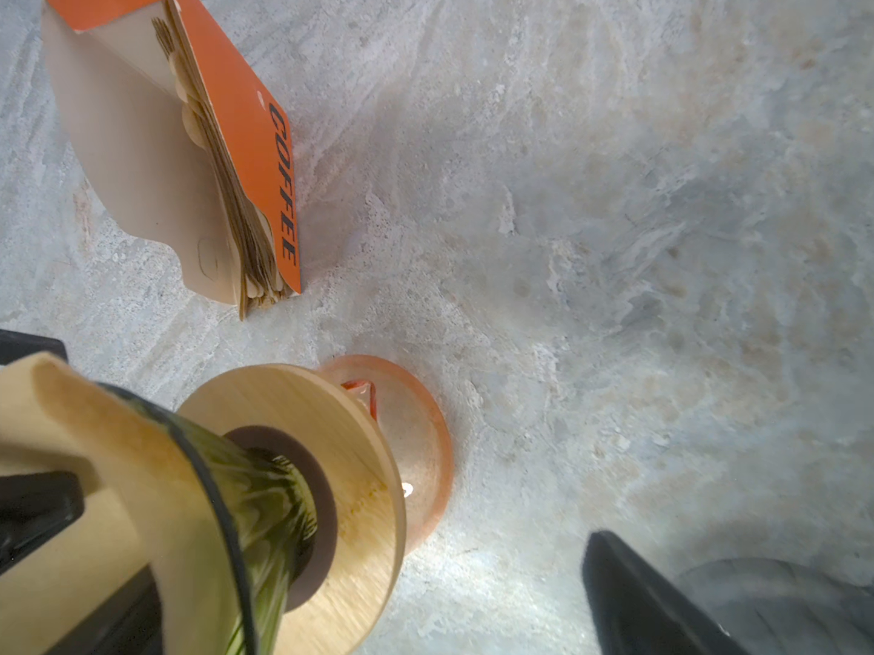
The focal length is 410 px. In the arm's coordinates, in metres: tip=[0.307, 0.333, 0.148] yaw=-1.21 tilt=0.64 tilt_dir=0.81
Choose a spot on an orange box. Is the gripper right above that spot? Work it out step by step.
Orange box: pixel (151, 174)
Going straight down, the gripper lands at: (469, 444)
Offset right in the picture ≈ -0.150 m
Offset up in the picture ≈ 0.132 m
Picture right, in the arm's axes = (cos(yaw), sin(yaw)) = (cos(-1.21), sin(-1.21)) = (0.353, -0.936)
Picture up, in the arm's axes = (-sin(yaw), cos(yaw)) = (0.936, 0.353)
Move = offset right · picture right + offset up · picture up = -0.150 · (0.353, -0.936) + 0.132 · (0.936, 0.353) = (0.071, 0.187) m
Goal = tip + move = (0.307, 0.333) + (0.071, 0.187) = (0.378, 0.520) m
Distance to move = √(0.071² + 0.187²) = 0.200 m
Lined up (within 0.02 m)? 0.200 ≥ 0.02, so no
